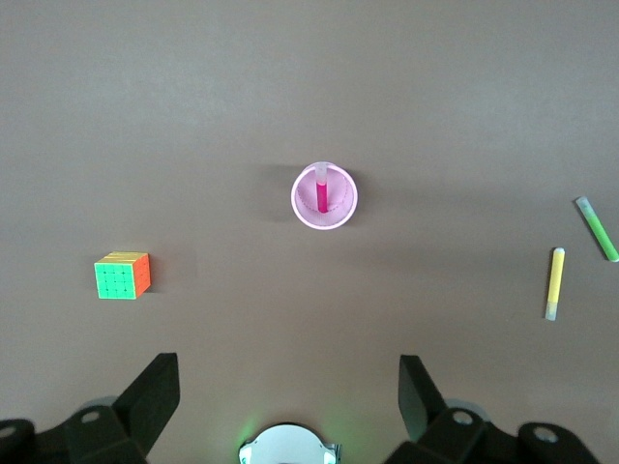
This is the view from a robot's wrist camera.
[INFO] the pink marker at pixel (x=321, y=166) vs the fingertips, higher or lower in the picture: Higher.
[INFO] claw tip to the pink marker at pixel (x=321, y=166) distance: 0.356 metres.
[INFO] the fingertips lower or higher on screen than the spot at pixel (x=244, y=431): Higher.
